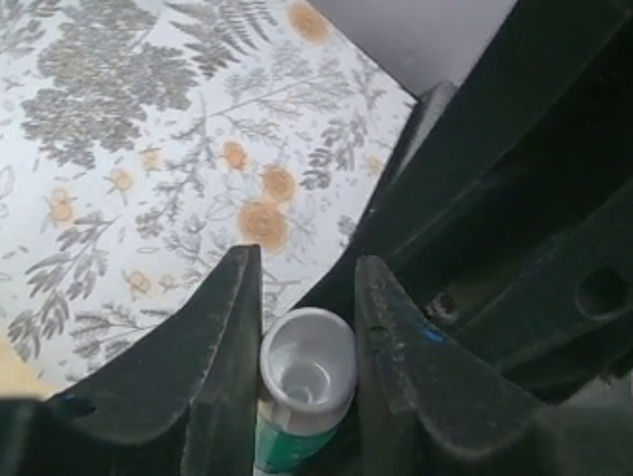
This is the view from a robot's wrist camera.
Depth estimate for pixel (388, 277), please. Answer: 12.5 centimetres
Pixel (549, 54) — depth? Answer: 14.3 centimetres
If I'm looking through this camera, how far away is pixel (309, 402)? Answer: 13.6 centimetres
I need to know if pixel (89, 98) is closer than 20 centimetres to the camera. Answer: no
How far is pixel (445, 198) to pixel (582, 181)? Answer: 3.1 centimetres
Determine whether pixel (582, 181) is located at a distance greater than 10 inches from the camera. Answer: no
